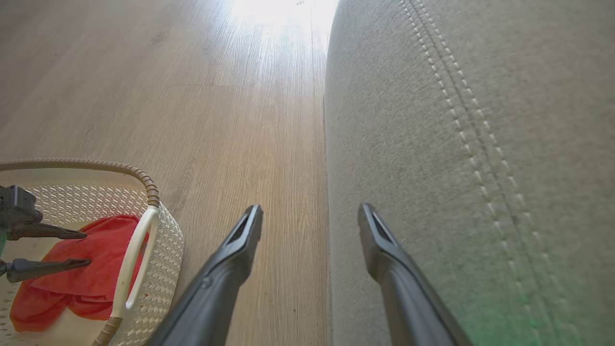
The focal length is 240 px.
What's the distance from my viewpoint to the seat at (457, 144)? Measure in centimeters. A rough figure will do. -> 10
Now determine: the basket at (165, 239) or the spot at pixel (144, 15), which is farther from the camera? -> spot at pixel (144, 15)
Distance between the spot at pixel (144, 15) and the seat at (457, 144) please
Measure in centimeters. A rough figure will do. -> 105
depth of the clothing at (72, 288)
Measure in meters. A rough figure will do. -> 0.31
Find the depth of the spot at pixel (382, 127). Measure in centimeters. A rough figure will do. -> 15
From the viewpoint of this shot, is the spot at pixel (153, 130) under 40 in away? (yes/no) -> Yes
